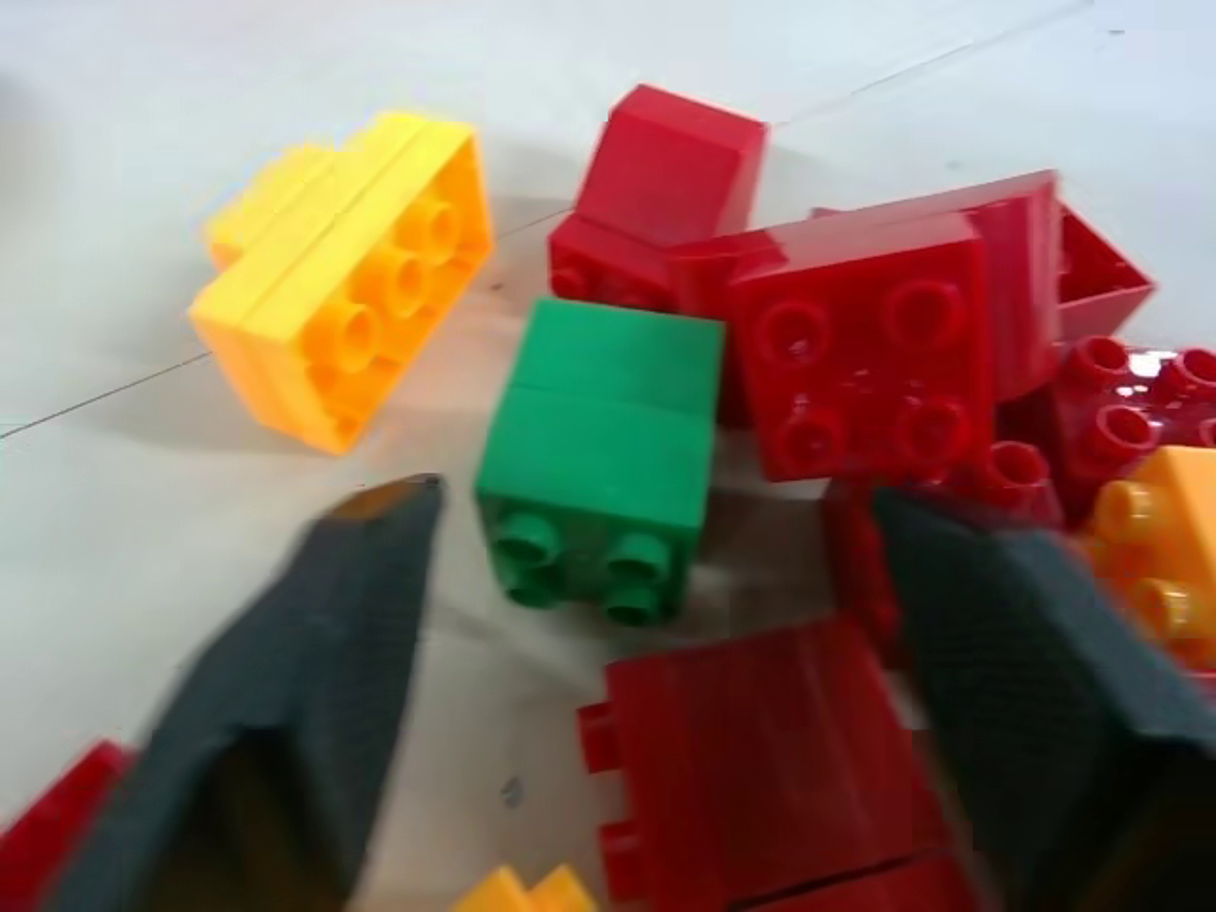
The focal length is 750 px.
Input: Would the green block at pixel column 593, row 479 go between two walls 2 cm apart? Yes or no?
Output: No.
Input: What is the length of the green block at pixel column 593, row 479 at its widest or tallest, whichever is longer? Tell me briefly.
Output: It's 4.6 cm long.
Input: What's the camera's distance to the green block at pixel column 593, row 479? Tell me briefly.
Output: The depth is 10.2 cm.
